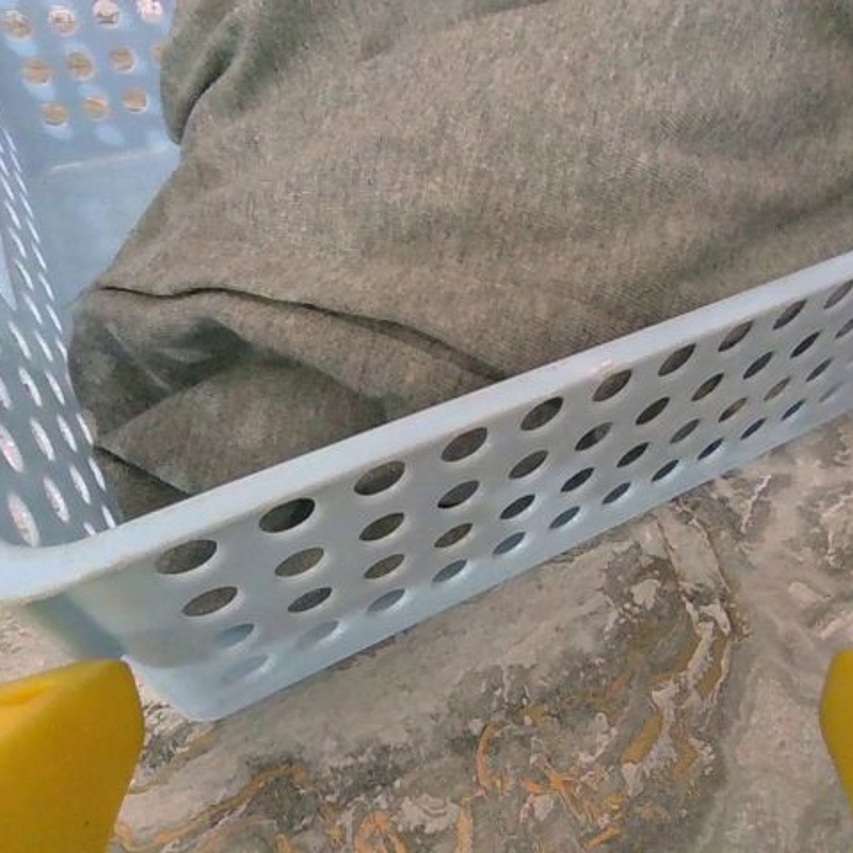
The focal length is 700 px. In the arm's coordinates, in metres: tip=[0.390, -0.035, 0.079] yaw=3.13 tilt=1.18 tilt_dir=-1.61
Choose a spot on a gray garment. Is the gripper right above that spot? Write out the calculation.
Gray garment: at (528, 196)
Spot straight below the gripper: (467, 809)
Error right in the image ≈ 0.008 m
Error up in the image ≈ 0.079 m
Image right, in the arm's axes = (cos(yaw), sin(yaw)) = (cos(3.13), sin(3.13)) = (-1.000, 0.012)
Image up, in the arm's axes = (-sin(yaw), cos(yaw)) = (-0.012, -1.000)
Move = error right × image right + error up × image up = 0.008 × (-1.000, 0.012) + 0.079 × (-0.012, -1.000) = (-0.009, -0.079) m
Goal = tip + move = (0.390, -0.035) + (-0.009, -0.079) = (0.381, -0.114) m
Distance to move = √((-0.009)² + (-0.079)²) = 0.080 m
Lined up (within 0.02 m)? 0.080 ≥ 0.02, so no
